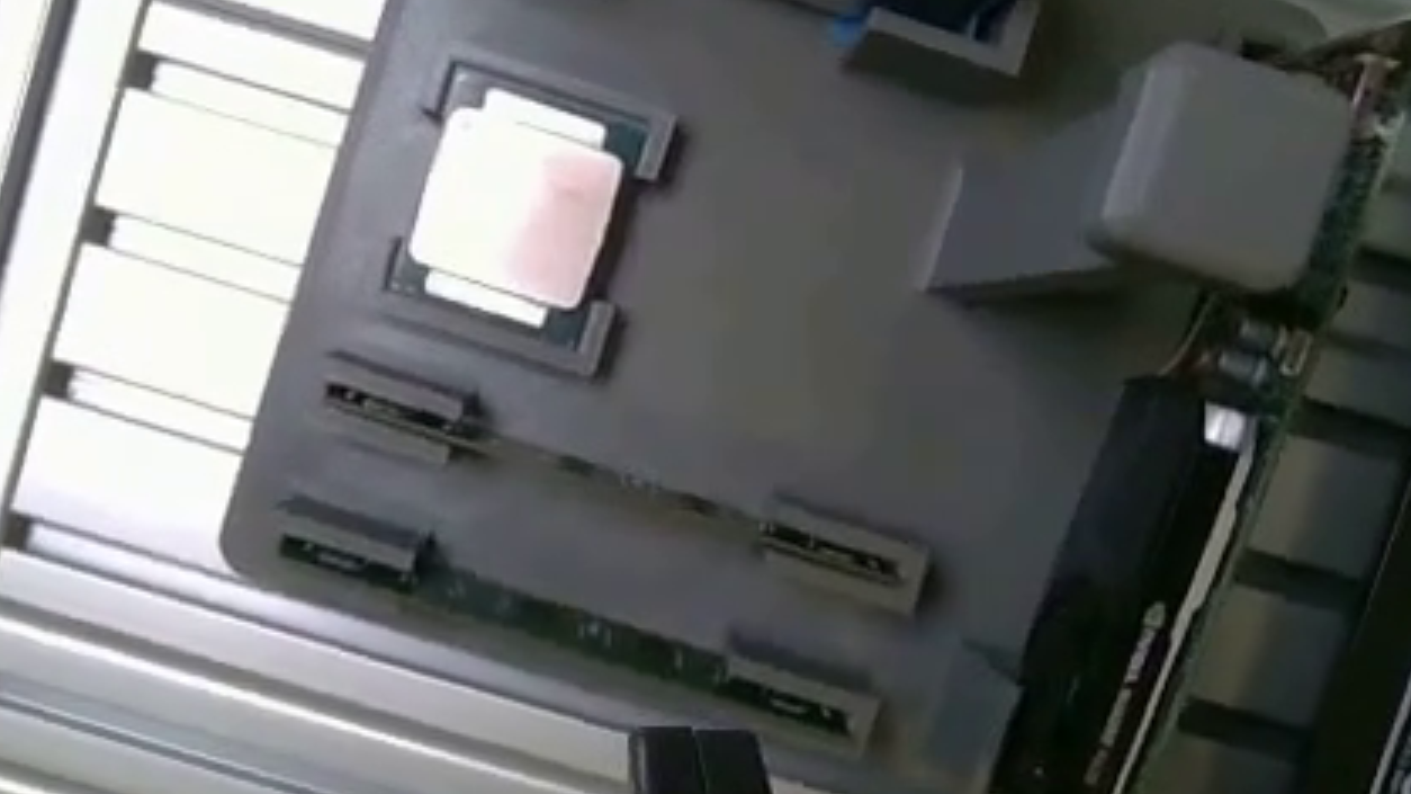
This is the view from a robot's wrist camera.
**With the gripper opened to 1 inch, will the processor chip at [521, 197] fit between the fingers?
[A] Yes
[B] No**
[B] No

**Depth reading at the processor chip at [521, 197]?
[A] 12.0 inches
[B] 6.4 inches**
[A] 12.0 inches

